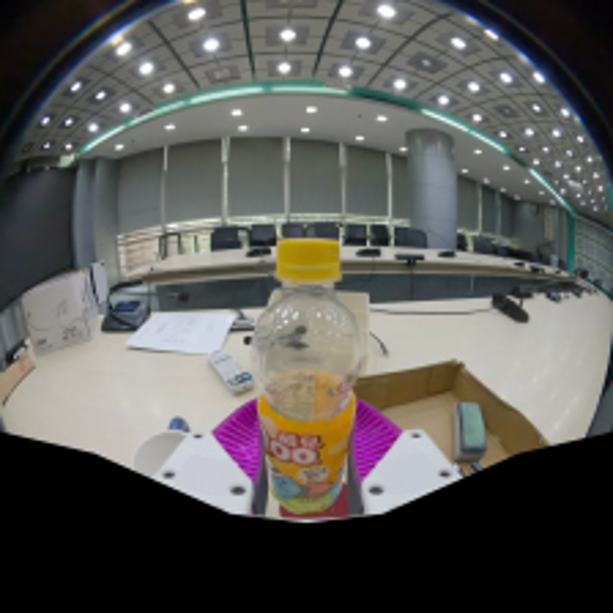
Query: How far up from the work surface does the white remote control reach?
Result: 2.6 cm
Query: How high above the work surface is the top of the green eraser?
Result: 3.6 cm
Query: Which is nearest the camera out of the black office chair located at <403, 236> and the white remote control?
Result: the white remote control
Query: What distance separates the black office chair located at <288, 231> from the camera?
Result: 487.3 cm
